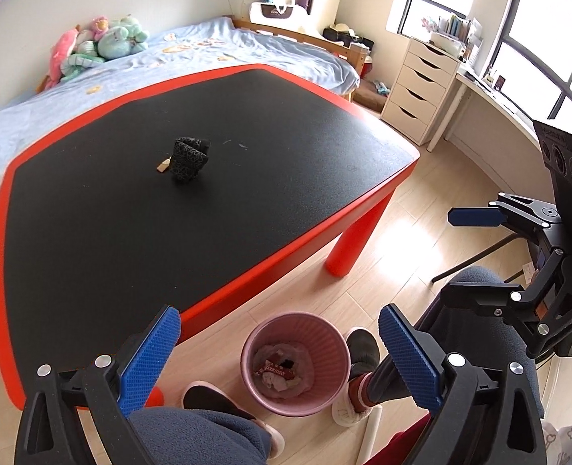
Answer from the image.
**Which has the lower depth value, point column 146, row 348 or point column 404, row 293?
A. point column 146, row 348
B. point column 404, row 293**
A. point column 146, row 348

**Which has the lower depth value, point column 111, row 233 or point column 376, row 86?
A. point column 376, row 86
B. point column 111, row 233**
B. point column 111, row 233

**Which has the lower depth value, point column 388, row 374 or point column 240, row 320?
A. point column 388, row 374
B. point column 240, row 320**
A. point column 388, row 374

